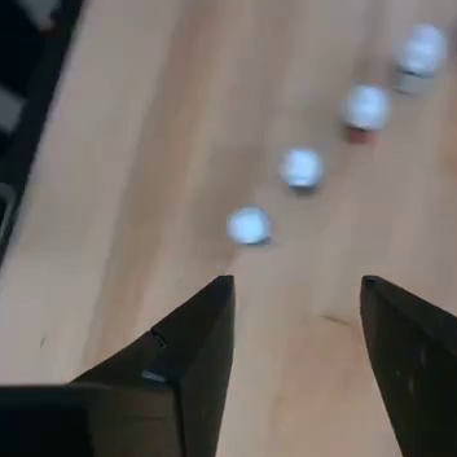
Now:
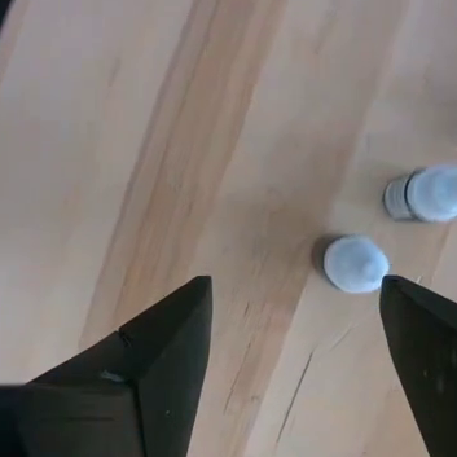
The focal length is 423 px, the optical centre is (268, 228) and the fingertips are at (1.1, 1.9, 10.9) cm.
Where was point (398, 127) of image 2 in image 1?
[294, 134]
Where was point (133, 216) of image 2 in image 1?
[128, 214]
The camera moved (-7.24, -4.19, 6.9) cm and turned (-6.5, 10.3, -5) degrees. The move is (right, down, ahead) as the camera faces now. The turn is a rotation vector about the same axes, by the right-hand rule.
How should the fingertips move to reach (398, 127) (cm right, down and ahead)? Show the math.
Same point in image 1: (294, 134)
Lens distortion: small
With the camera's turn undone = (294, 134) rotated by (6.5, -10.3, 5) degrees = (228, 81)
Shift in x = 228 - 398 = -170 px
Pixels from centre = 228 - 268 = -40 px
Depth = (focal length · move right - pixels from centre · move ahead) / shift = (423 · (-7.24) - (-40) · 6.9) / (-170) = (-3062.52 - (-276)) / (-170) = -2786.52 / (-170) = 16.4 cm
Right of the camera = (x - centre x) · depth / focal length = (398 - 268) · 16.4 / 423 = 5.0 cm
Down from the camera = (y - centre y) · depth / focal length = (127 - 228) · 16.4 / 423 = -3.9 cm
From the fingertips = (right, down, depth) - fingertips = (5.0, -3.9, 16.4) - (1.1, 1.9, 10.9) = (3.9, -5.8, 5.5) cm
Would closing now pinch that exact spot? no
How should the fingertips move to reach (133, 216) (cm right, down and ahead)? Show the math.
Same point in image 1: (128, 214)
Lens distortion: small
With the camera's turn undone = (128, 214) rotated by (6.5, -10.3, 5) degrees = (39, 145)
Shift in x = 39 - 133 = -94 px
Pixels from centre = 39 - 268 = -229 px
Depth = (focal length · move right - pixels from centre · move ahead) / shift = (423 · (-7.24) - (-229) · 6.9) / (-94) = (-3062.52 - (-1580.1)) / (-94) = -1482.42 / (-94) = 15.8 cm
Right of the camera = (x - centre x) · depth / focal length = (133 - 268) · 15.8 / 423 = -5.0 cm
Down from the camera = (y - centre y) · depth / focal length = (216 - 228) · 15.8 / 423 = -0.4 cm
From the fingertips = (right, down, depth) - fingertips = (-5.0, -0.4, 15.8) - (1.1, 1.9, 10.9) = (-6.1, -2.3, 4.9) cm
Would closing now pinch that exact spot? no
